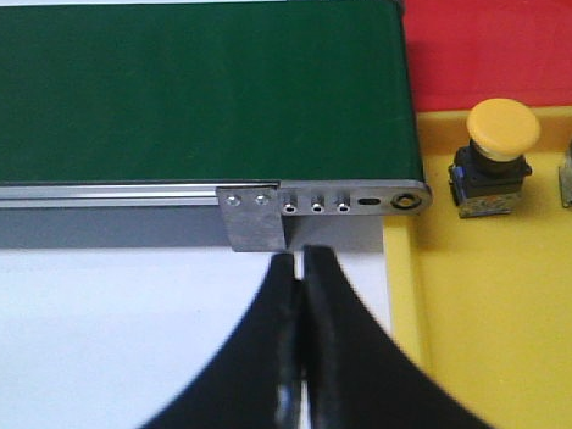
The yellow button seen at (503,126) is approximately 36 mm in width.
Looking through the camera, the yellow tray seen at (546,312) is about 335 mm away.
